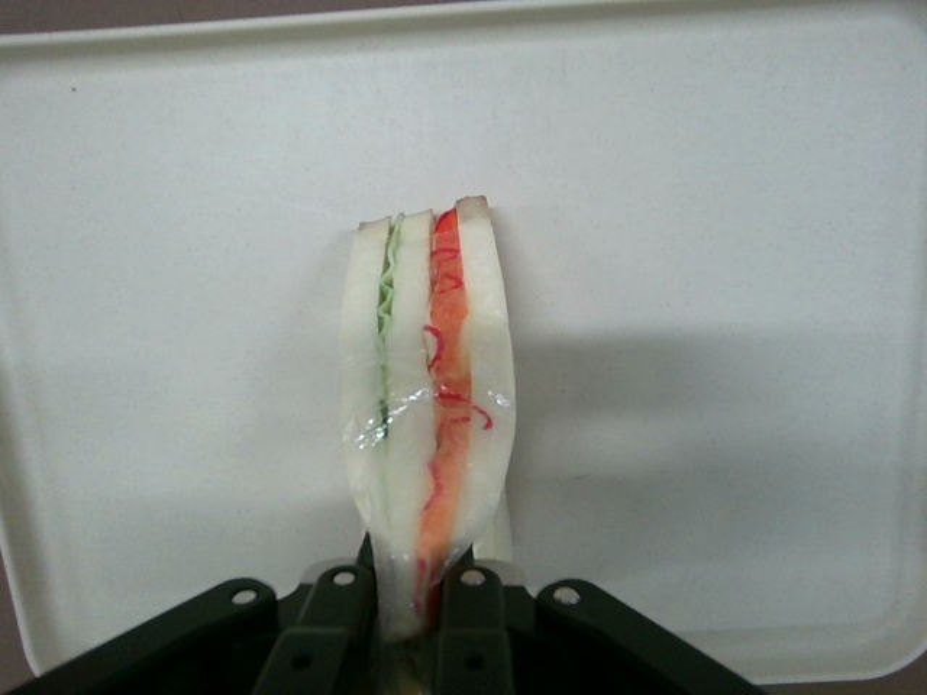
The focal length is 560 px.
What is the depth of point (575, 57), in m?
0.199
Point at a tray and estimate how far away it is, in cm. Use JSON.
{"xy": [724, 217], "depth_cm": 20.8}
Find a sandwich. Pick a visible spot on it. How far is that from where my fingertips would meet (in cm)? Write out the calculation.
Where the fingertips would meet: pixel (425, 535), depth ≈ 16.3 cm
Sandwich: pixel (428, 420), depth ≈ 14.1 cm
Forward = object depth − fingertip depth = 14.1 − 16.3 = -2.2 cm
Right of the fingertips ≈ 0.2 cm
Down from the fingertips ≈ -3.6 cm
Straight-line distance = √(forward² + right² + down²) = √((-2.2)² + 0.2² + (-3.6)²) = 4.2 cm
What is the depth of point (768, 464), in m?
0.225
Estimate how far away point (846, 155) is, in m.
0.204
